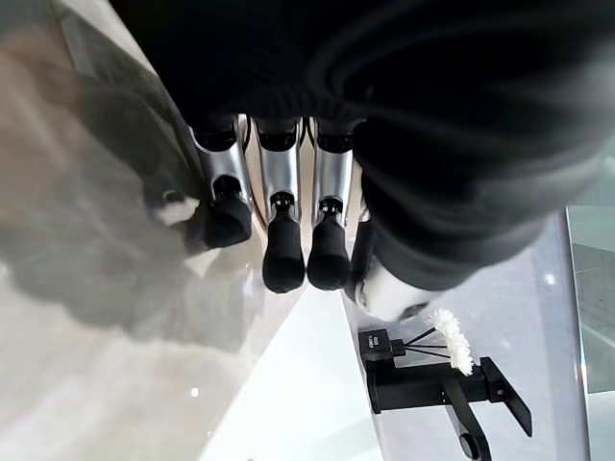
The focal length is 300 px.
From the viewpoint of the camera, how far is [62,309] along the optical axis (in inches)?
3.18

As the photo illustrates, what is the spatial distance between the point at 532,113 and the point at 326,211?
0.093 m

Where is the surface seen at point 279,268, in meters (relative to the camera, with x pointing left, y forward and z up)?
(0.014, 0.117, -0.008)

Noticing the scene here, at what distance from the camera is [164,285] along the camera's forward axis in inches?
4.66

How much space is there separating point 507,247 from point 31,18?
0.432 ft

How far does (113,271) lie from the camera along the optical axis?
0.096 meters

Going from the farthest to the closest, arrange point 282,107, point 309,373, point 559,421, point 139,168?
point 559,421 > point 309,373 > point 139,168 > point 282,107

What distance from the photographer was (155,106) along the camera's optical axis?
109mm

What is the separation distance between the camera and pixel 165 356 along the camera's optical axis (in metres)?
0.124

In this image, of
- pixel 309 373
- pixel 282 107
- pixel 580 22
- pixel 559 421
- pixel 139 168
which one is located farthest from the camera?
pixel 559 421

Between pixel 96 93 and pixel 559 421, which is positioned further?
pixel 559 421

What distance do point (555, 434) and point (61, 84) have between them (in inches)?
27.92

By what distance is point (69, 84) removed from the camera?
83 millimetres

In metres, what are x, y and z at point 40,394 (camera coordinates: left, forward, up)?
(0.055, 0.061, -0.029)

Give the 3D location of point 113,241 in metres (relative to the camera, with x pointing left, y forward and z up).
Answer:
(0.063, 0.095, 0.002)

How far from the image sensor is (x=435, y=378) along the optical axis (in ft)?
1.377

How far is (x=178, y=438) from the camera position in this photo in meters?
0.144

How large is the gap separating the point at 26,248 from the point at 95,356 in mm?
31

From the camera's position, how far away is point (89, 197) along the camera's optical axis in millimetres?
88

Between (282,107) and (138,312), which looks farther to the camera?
(138,312)

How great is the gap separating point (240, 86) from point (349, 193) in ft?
0.267

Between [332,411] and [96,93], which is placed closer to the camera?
[96,93]
